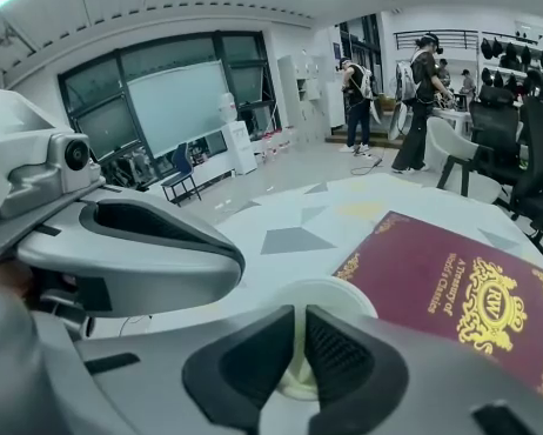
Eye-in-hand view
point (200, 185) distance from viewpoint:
9.4ft
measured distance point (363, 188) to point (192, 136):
10.6ft
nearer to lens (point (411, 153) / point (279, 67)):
point (411, 153)
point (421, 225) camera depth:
0.5ft
